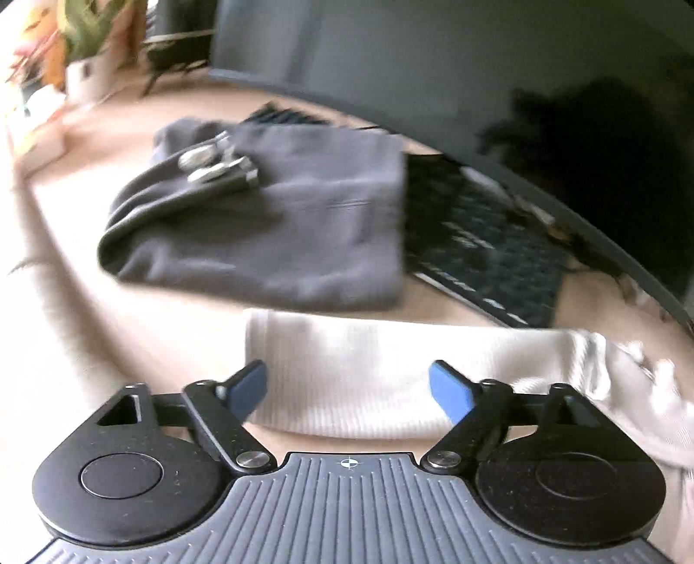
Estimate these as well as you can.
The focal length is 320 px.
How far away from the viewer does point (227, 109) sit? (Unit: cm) 51.8 cm
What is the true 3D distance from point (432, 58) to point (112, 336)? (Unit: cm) 39.2 cm
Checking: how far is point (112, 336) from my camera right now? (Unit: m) 0.203 m
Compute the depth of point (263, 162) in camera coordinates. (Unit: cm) 32.3 cm
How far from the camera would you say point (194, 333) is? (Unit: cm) 22.1 cm
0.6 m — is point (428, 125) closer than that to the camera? Yes
